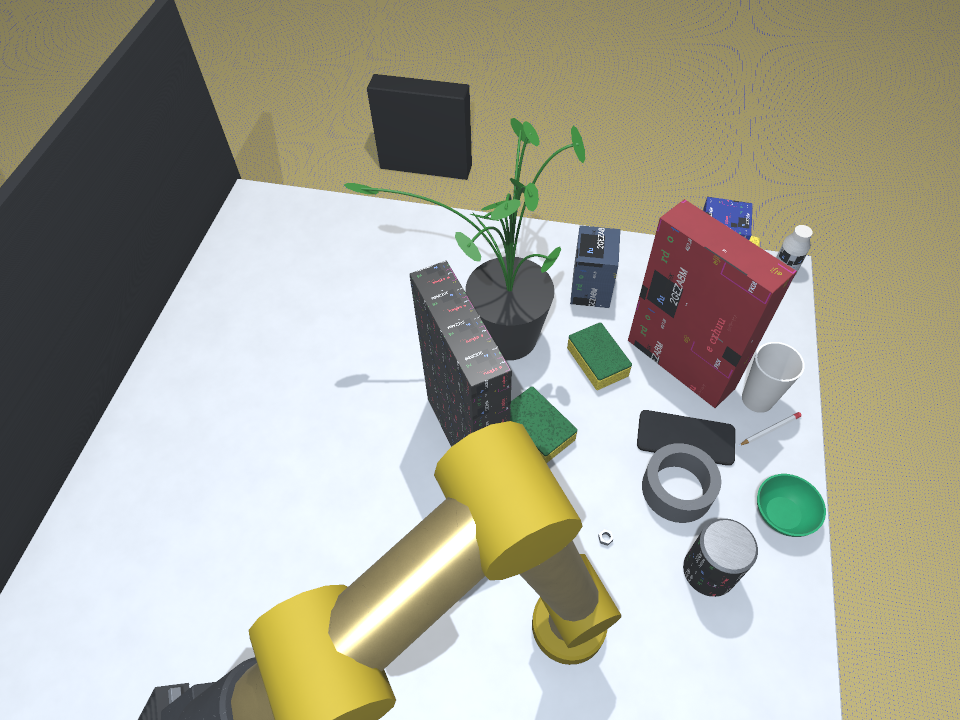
[request] Camera-to-sponge seen at (542, 423) range? Answer in a sentence.
[reply] The camera is separated from the sponge seen at (542, 423) by 113 centimeters.
[request] what is distance of the bowl seen at (791, 505) to the camera
Answer in a sentence.
[reply] Measured from the camera, the bowl seen at (791, 505) is 108 centimeters away.
[request] Need the closer of the spot at (412, 517) and the spot at (772, 61) to the camera. Answer in a sentence.
[reply] Of the spot at (412, 517) and the spot at (772, 61), nearest the camera position is the spot at (412, 517).
[request] The spot at (524, 311) or the spot at (214, 167): which one is farther away from the camera? Answer in a sentence.
[reply] Comparing the spot at (524, 311) with the spot at (214, 167), the object at greater depth is the spot at (214, 167).
